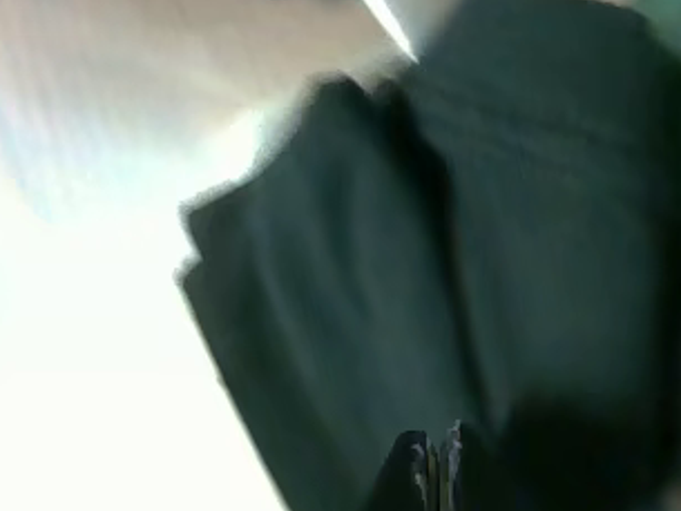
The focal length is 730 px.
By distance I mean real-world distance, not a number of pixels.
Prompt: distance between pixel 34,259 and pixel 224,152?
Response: 8.8 cm

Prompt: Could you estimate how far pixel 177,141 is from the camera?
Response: 25.8 cm

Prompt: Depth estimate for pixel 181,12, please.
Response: 25.8 cm

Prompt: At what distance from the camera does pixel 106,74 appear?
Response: 27.2 cm

